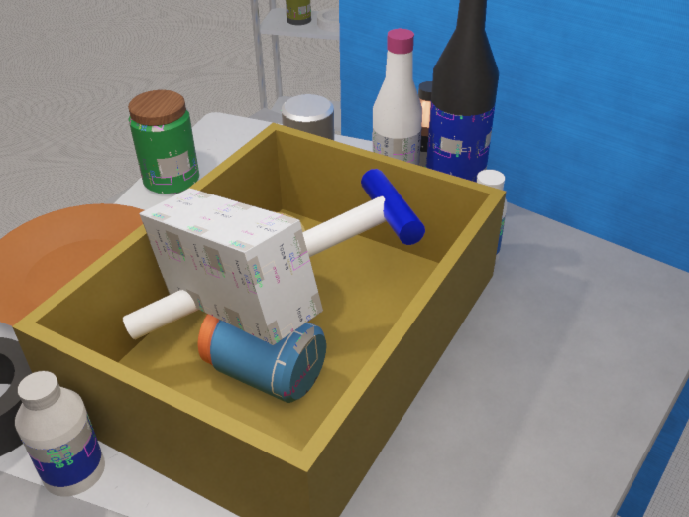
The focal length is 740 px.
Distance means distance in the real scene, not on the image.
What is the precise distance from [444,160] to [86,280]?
17.30 inches

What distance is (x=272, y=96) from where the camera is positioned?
2891 mm

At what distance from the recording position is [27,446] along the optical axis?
2.008 ft

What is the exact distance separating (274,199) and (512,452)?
1.444 feet

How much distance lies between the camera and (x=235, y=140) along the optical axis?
1.11m

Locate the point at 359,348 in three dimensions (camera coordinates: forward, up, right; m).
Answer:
(0.779, -0.095, 0.016)

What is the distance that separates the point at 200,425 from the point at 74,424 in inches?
4.66

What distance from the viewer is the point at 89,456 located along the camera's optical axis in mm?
643

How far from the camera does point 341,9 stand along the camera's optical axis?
1261 millimetres

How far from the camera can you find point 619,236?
1.16 metres

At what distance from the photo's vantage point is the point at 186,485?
2.144 feet

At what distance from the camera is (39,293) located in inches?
33.49

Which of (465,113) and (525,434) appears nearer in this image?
(525,434)

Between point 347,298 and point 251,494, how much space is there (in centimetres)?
29.3

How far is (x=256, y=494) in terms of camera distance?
1.944 ft

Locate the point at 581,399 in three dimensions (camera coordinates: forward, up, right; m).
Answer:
(0.728, -0.139, 0.234)

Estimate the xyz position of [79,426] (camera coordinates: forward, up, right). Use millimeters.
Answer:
(619, -139, -220)

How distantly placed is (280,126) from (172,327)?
275 mm

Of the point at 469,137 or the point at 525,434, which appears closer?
the point at 525,434

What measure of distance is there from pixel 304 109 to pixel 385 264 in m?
0.22
